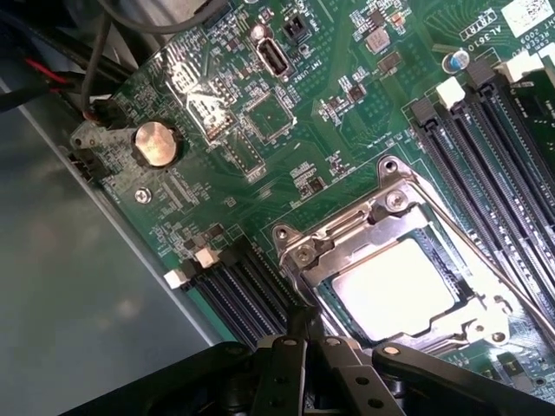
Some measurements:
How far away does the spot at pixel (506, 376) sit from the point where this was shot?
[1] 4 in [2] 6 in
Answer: 2
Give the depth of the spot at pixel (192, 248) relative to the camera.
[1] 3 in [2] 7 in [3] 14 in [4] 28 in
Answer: 2
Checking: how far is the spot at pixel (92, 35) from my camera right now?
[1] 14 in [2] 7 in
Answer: 2
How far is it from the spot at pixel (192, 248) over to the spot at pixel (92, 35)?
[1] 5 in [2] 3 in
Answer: 1
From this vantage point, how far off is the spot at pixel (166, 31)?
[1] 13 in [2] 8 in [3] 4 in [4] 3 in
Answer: 3
